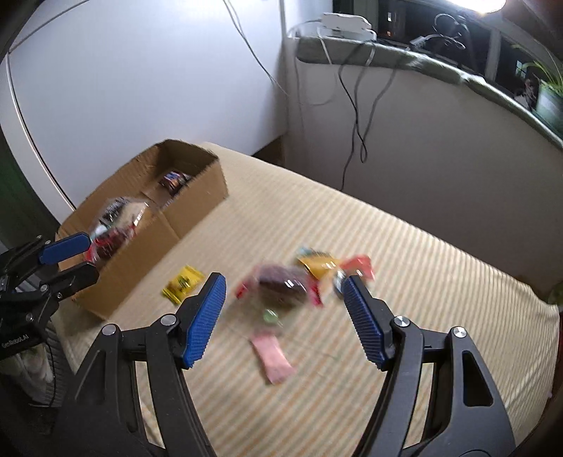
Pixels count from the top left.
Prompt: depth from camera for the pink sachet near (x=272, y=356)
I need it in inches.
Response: 6.6 in

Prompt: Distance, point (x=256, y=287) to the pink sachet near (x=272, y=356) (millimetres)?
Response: 67 mm

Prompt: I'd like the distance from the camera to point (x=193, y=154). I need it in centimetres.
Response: 30.0 cm

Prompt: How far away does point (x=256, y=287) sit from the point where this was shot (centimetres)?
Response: 18.4 cm

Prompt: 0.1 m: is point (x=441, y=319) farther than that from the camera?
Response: Yes

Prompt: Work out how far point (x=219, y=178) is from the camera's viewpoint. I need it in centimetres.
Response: 27.0 cm

